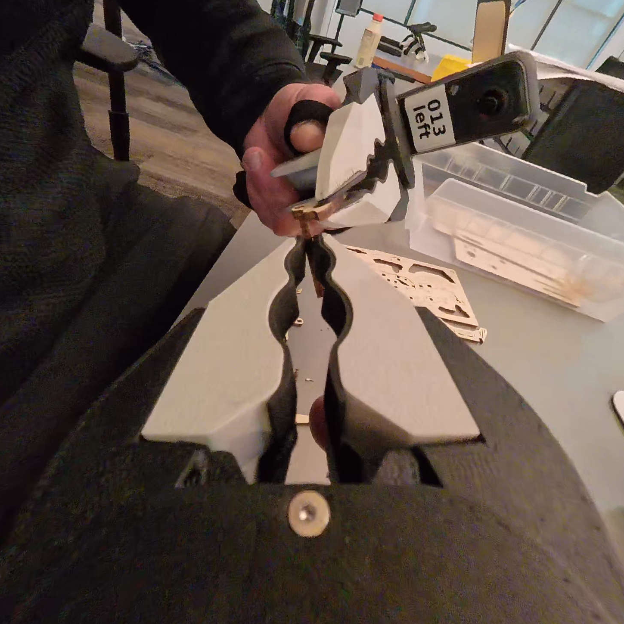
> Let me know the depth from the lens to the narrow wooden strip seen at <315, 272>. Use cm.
13.3 cm or so.
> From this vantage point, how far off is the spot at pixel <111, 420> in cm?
Roughly 6.8 cm.
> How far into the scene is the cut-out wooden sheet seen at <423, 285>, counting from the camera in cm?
Roughly 37.8 cm from the viewpoint.
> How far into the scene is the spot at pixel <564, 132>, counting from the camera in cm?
53.8 cm, roughly.
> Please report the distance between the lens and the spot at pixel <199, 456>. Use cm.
It's 6.4 cm away.
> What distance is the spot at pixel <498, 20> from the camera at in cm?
It's 78.9 cm away.
